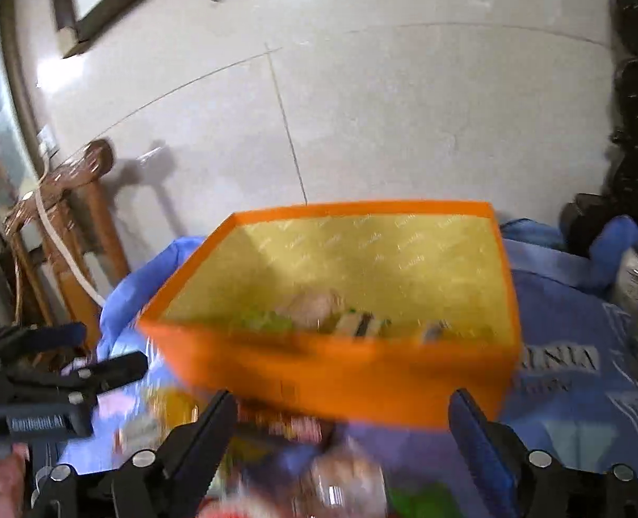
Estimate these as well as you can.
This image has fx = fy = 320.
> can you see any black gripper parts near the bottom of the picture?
yes, on both sides
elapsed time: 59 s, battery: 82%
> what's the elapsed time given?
59 s
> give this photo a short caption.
robot grippers by an open orange box
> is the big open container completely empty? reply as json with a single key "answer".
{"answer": "no"}
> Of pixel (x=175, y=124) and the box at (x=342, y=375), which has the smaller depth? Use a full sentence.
Looking at pixel (x=175, y=124) and the box at (x=342, y=375), what sits nearer the lens is the box at (x=342, y=375).
